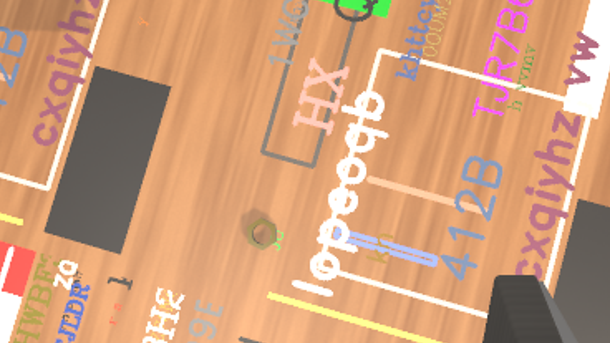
point x=73, y=161 left/right from fingers:
0.073 m left
gripper tip distance to the nut @ x=251, y=234:
0.138 m
point x=73, y=161 depth along approach from fingertips:
0.137 m
